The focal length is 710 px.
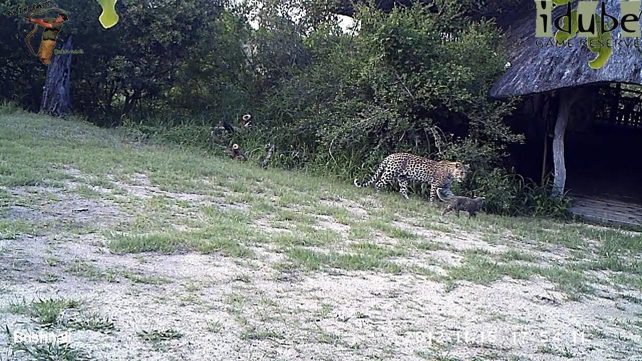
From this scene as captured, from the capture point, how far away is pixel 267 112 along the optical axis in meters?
12.5

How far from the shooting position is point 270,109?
12477 millimetres

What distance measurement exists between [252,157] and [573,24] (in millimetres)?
9734

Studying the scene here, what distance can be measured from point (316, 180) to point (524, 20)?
481cm

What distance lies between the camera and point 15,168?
298 inches

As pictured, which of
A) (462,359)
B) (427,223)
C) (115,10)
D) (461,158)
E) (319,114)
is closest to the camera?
(115,10)

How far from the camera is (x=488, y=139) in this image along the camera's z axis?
32.4 ft

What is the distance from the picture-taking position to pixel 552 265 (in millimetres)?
6227

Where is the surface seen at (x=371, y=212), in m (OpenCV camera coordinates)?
(0.58, 0.37, 8.04)

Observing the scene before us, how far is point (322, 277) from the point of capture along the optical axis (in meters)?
5.14

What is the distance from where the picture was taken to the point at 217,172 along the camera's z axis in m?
9.23

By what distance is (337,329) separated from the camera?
406 centimetres

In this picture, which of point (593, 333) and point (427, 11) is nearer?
point (593, 333)

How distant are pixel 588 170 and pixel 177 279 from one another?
450 inches

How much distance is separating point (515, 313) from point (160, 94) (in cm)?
1038

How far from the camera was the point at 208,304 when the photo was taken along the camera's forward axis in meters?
4.29

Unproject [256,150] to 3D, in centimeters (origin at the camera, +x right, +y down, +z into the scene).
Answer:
(-104, -48, 1134)

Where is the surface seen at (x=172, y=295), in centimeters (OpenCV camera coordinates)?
(-92, 71, 441)

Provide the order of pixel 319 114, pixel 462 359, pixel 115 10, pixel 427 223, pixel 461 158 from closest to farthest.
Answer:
pixel 115 10 → pixel 462 359 → pixel 427 223 → pixel 461 158 → pixel 319 114

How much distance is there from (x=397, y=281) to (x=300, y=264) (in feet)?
2.46

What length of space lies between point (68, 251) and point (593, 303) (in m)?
3.77

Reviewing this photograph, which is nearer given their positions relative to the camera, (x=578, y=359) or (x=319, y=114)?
(x=578, y=359)

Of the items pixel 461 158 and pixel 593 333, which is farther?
pixel 461 158
